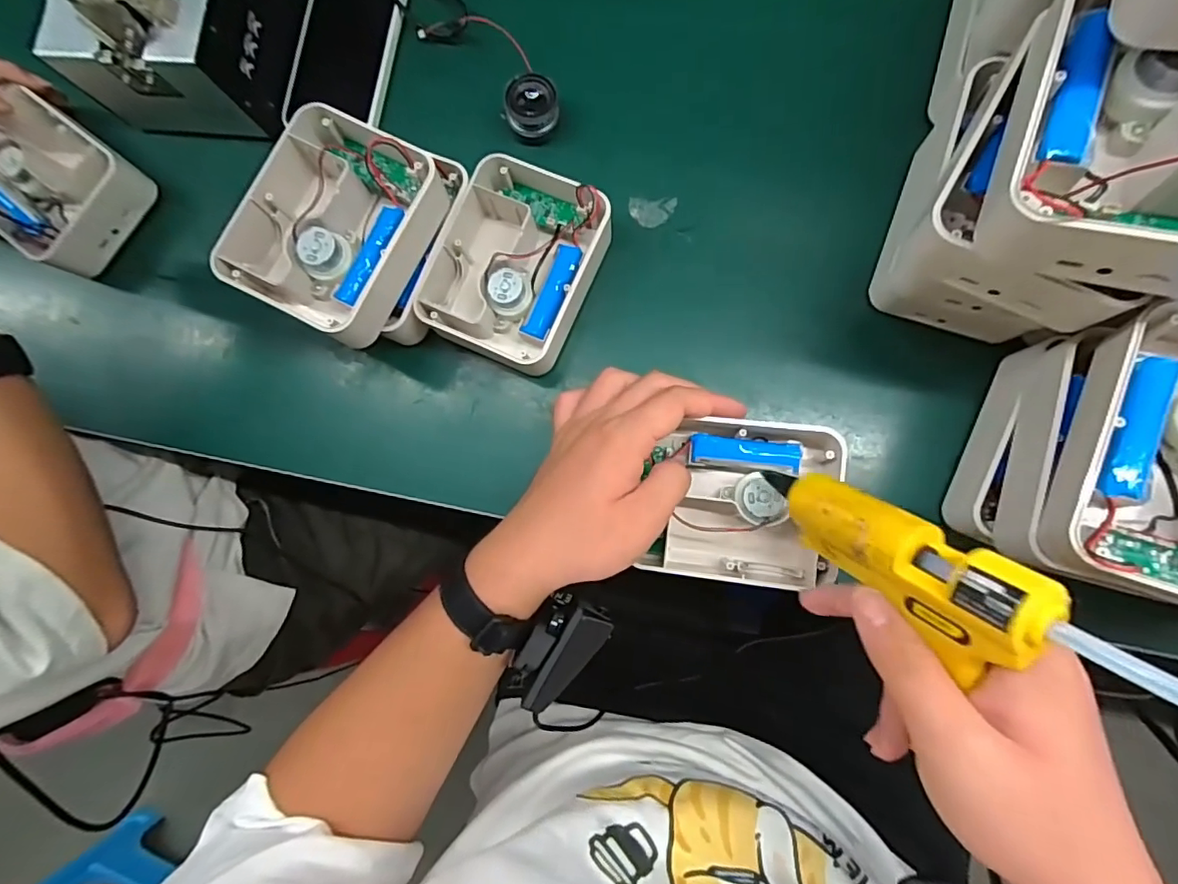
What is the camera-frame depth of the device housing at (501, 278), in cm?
38.3
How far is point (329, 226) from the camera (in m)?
0.325
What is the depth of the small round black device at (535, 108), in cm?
39.9
